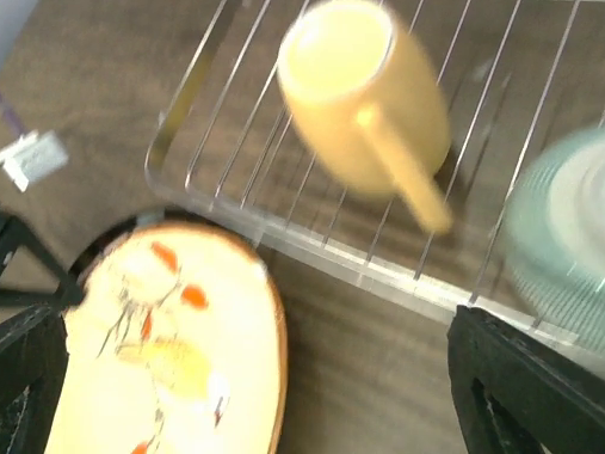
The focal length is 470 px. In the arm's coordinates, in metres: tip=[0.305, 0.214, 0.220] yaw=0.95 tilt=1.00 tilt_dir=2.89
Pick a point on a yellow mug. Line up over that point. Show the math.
Yellow mug: pixel (364, 100)
Where the gripper would land: (437, 376)
Error right in the picture ≈ 0.008 m (as if seen from straight overhead; perspective puts the point's pixel left of the landing spot)
Error up in the picture ≈ 0.106 m
Picture right, in the arm's axes = (cos(yaw), sin(yaw)) = (cos(0.95), sin(0.95)) = (0.582, 0.813)
Picture up, in the arm's axes = (-sin(yaw), cos(yaw)) = (-0.813, 0.582)
Move = error right × picture right + error up × picture up = 0.008 × (0.582, 0.813) + 0.106 × (-0.813, 0.582) = (-0.082, 0.068) m
New position = tip + move = (0.305, 0.214) + (-0.082, 0.068) = (0.223, 0.282) m
Length of the move = √((-0.082)² + 0.068²) = 0.107 m
Lined up already (within 0.02 m)? 0.107 ≥ 0.02, so no
